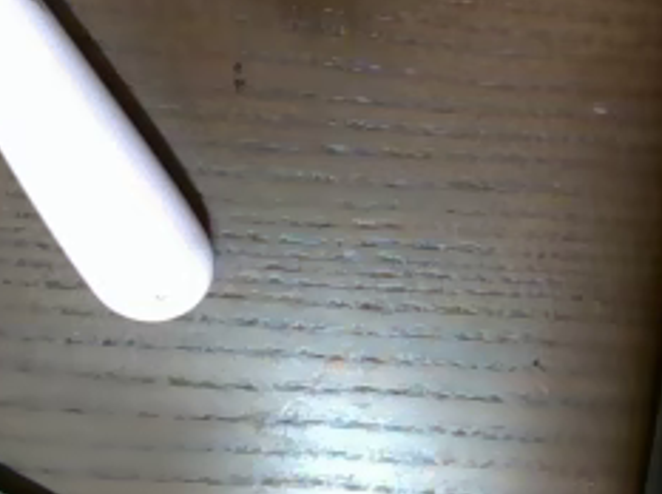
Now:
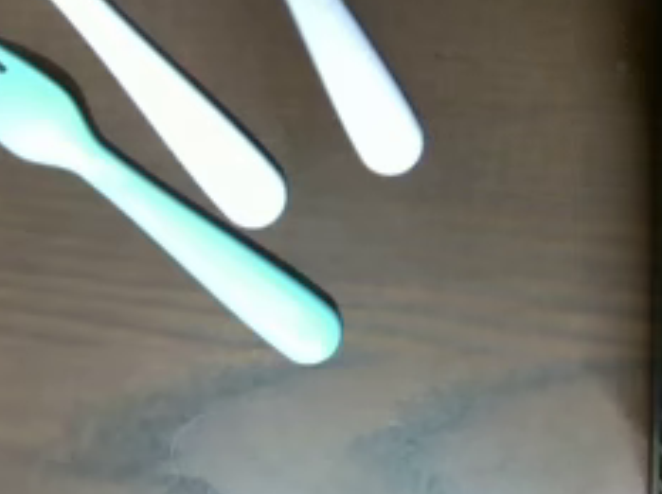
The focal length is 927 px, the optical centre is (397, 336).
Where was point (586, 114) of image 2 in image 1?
[531, 196]
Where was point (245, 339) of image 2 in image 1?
out of view
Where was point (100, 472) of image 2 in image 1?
out of view
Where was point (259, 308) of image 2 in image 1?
out of view
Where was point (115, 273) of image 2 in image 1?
out of view
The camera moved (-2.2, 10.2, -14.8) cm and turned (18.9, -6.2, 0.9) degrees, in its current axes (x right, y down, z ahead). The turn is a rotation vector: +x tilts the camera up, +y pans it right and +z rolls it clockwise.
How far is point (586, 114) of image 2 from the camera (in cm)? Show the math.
In image 1: (531, 196)
Lens distortion: small
Corrected for the turn = (531, 196) rotated by (-18.9, 6.2, -0.9) degrees = (637, 502)
Parallax in y = 502 - 114 = 388 px
Pixels from centre = 502 - 336 = 166 px
Depth = (focal length * move down - pixels from centre * move ahead) / parallax = (927 * 10.2 - 166 * (-14.8)) / 388 = (9455.4 - (-2456.8)) / 388 = 11912.2 / 388 = 30.7 cm
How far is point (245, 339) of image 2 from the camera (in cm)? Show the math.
In image 1: out of view, so can't triangulate
Depth ~ 31.3 cm
